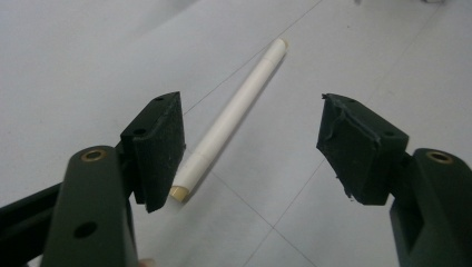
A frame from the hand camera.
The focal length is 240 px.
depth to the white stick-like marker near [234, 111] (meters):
0.16
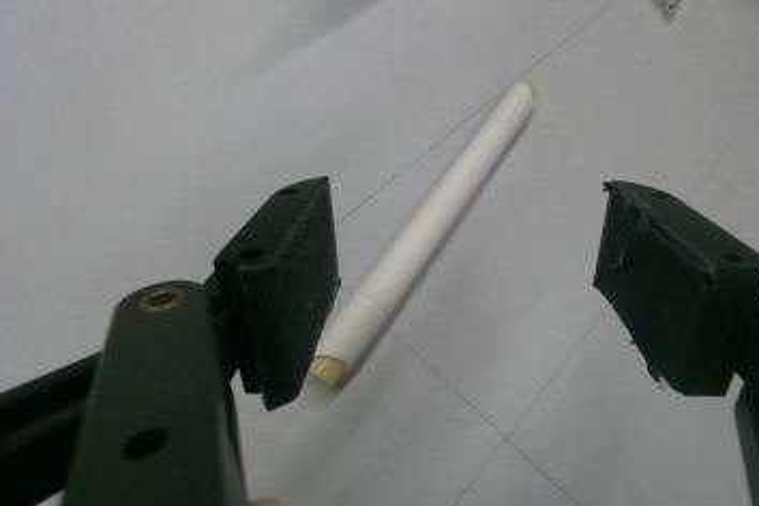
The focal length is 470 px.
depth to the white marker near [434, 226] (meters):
0.17
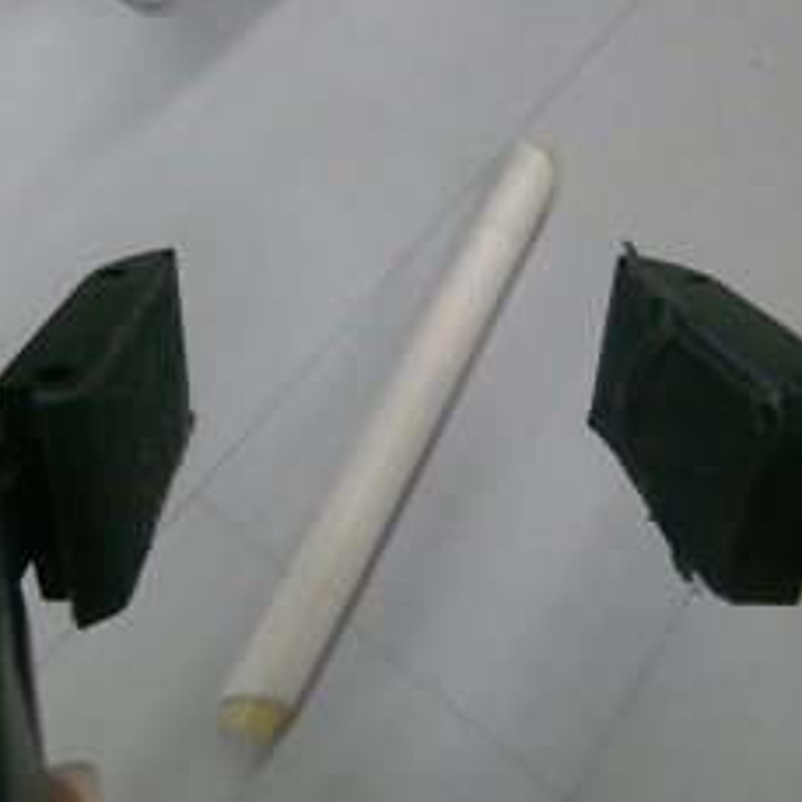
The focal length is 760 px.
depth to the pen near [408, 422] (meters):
0.16
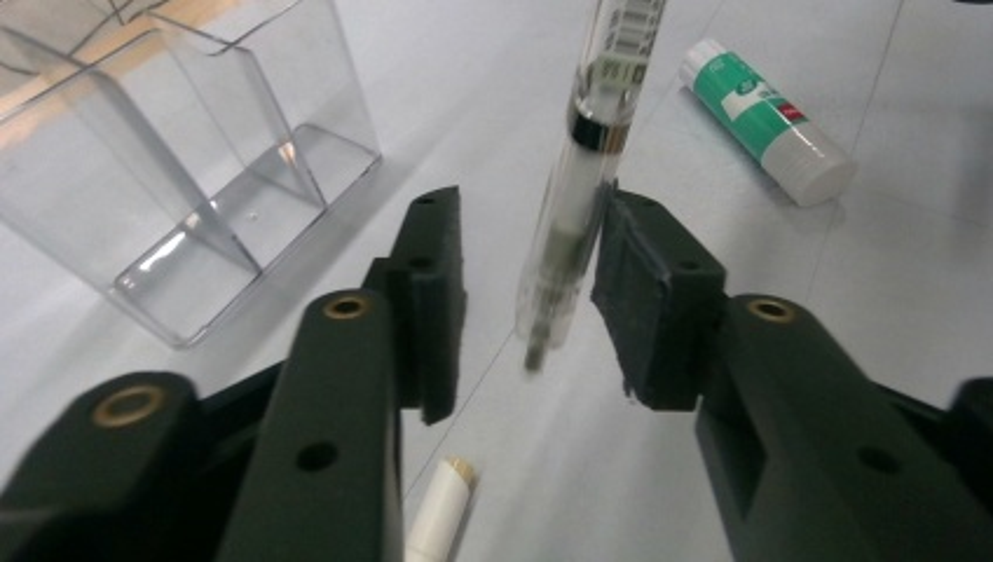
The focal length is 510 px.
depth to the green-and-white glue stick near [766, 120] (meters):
0.22
